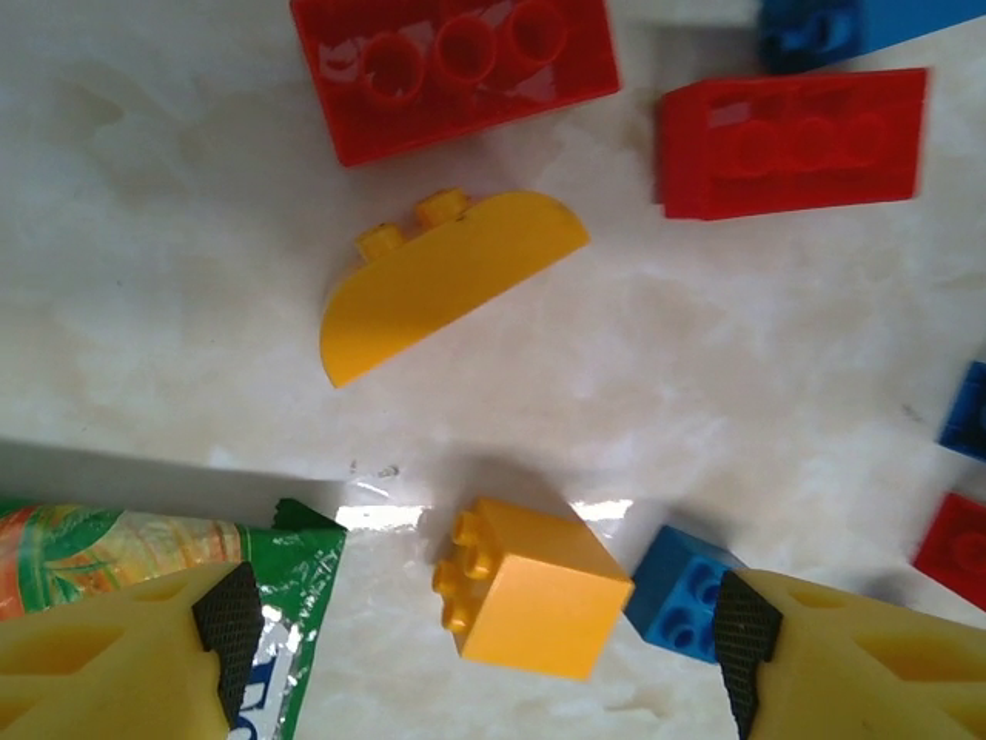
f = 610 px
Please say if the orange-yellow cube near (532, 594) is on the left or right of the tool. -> right
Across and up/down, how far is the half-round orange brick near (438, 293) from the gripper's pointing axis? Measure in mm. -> You'd move 10 millimeters left and 32 millimeters up.
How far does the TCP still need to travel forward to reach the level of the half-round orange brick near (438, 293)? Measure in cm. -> Approximately 5.2 centimeters.
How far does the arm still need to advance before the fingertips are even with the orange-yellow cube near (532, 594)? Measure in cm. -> The orange-yellow cube near (532, 594) is 4.3 centimeters ahead.
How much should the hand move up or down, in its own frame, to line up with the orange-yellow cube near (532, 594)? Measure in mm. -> Move the gripper 44 millimeters down.
